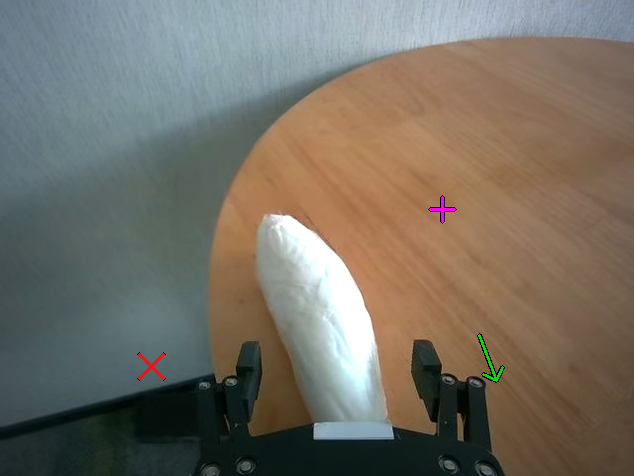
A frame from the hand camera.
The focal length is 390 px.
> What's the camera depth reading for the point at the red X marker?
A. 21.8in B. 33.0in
B.
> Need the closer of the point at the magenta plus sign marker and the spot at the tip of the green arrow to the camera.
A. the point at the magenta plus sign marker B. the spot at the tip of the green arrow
B.
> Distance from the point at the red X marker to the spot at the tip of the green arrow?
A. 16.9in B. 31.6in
B.
